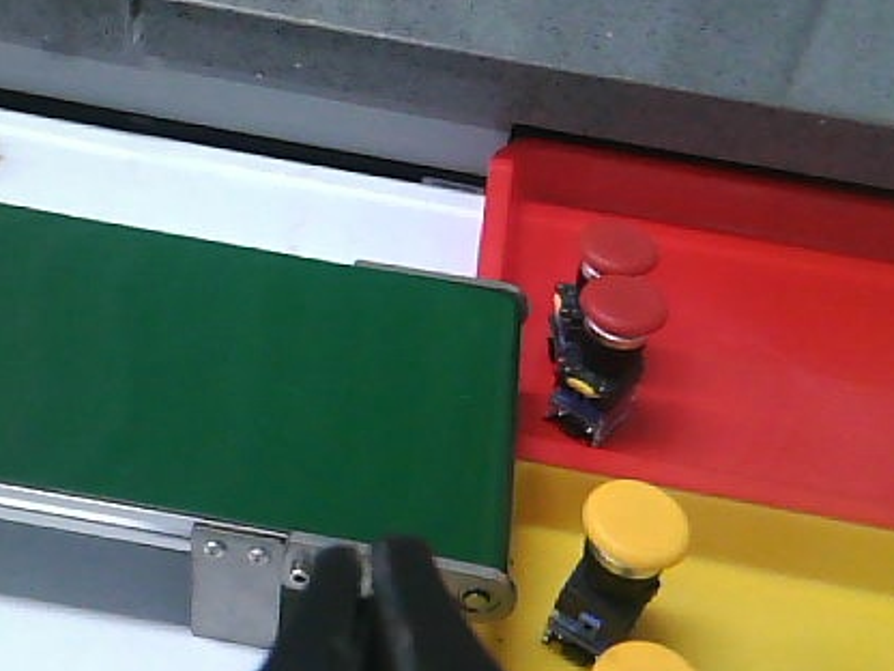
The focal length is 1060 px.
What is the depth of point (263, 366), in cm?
42.2
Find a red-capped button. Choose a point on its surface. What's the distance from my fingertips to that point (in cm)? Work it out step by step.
Where the fingertips would meet: at (394, 627), depth ≈ 11.7 cm
Red-capped button: at (615, 248), depth ≈ 49.2 cm
Forward = object depth - fingertip depth = 49.2 - 11.7 = 37.5 cm
Right of the fingertips ≈ 11.2 cm
Down from the fingertips ≈ -7.3 cm
Total distance = sqrt(forward^2 + right^2 + down^2) = sqrt(37.5^2 + 11.2^2 + (-7.3)^2) = 39.8 cm
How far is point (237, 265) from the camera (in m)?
0.464
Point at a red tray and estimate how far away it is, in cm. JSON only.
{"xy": [854, 362], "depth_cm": 56.5}
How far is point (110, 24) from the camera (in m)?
0.602
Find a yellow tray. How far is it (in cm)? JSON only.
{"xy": [882, 667], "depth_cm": 42.9}
